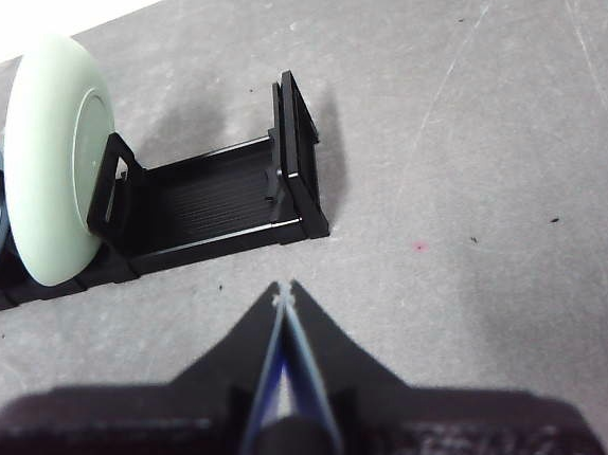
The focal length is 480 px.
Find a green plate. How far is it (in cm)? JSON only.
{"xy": [59, 156], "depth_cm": 31.7}
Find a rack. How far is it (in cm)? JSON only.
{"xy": [292, 156], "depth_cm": 33.8}
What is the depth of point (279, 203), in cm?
38.4
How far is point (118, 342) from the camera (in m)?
0.391
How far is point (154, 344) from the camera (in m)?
0.378
